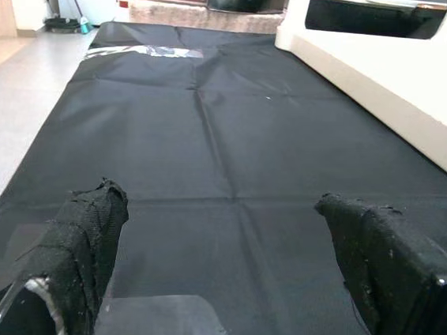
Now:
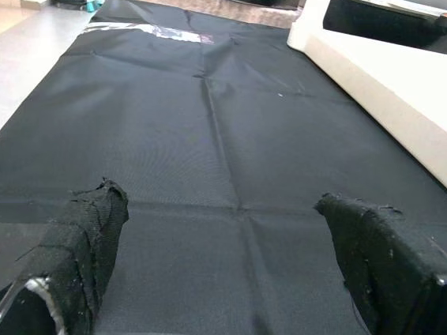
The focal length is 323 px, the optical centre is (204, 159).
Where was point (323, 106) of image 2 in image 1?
[307, 103]
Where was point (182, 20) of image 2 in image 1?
[173, 38]
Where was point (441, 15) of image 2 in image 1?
[417, 6]
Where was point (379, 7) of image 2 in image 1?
[357, 4]
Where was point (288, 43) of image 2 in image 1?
[276, 44]
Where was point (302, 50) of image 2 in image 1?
[289, 49]
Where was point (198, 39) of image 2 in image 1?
[189, 54]
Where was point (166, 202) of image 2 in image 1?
[171, 199]
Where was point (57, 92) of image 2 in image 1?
[68, 116]
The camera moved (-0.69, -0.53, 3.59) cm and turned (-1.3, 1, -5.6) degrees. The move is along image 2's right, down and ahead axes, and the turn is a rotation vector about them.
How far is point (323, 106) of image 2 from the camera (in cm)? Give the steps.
In image 1: (307, 103)
Lens distortion: small
Without the rotation = (307, 103) rotated by (1.3, -1, 5.6) degrees = (307, 106)
Parallax in x = 307 - 323 = -16 px
Pixels from centre = 307 - 204 = 103 px
Depth = (focal length · move right - pixels from centre · move ahead) / parallax = (323 · (-0.69) - 103 · 3.59) / (-16) = (-222.87 - 369.77) / (-16) = -592.64 / (-16) = 37.0 cm
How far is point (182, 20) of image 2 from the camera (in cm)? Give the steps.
In image 1: (173, 38)
Lens distortion: small
Without the rotation = (173, 38) rotated by (1.3, -1, 5.6) degrees = (179, 27)
Parallax in y = 27 - 20 = 7 px, too small to triangulate
Depth by eye ≈ 56.7 cm
